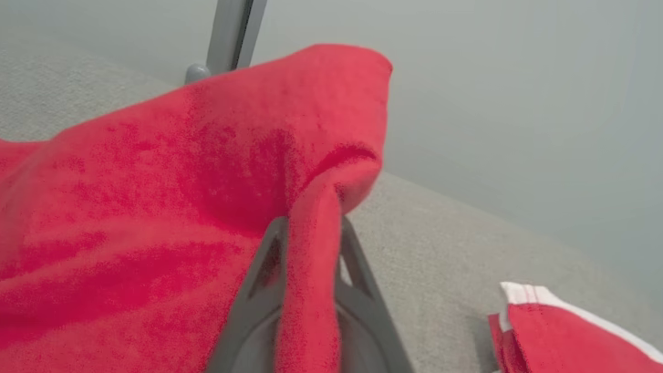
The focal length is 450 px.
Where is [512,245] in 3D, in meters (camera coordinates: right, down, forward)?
(0.141, 0.046, 0.364)

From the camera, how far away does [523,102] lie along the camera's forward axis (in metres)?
0.618

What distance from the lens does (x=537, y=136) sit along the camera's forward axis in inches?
25.15

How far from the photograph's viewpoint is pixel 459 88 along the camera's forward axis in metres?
0.622

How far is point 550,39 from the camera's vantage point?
57.3 cm

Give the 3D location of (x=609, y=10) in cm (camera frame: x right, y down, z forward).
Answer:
(32.6, -20.8, 54.7)

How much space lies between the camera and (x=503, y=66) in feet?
1.960

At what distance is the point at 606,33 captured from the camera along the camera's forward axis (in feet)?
1.836

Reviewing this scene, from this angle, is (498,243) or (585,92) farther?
(585,92)

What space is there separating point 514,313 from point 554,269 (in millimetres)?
145

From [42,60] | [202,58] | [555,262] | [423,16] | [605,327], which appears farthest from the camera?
[202,58]

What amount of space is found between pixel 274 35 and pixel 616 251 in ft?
1.987

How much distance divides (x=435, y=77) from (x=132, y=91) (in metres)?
0.416

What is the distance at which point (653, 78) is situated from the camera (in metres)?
0.578

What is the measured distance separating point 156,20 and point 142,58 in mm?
65

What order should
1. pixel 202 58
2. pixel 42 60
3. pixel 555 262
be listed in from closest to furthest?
pixel 42 60, pixel 555 262, pixel 202 58

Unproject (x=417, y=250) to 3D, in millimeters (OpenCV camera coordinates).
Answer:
(55, 42, 301)

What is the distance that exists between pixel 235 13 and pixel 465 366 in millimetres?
548

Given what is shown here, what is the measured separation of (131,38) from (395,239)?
1.823ft

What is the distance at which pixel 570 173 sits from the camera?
0.658 meters

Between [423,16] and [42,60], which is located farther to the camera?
[423,16]

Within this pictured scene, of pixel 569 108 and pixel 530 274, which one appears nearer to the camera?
pixel 530 274

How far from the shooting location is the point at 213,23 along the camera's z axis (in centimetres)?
62.9
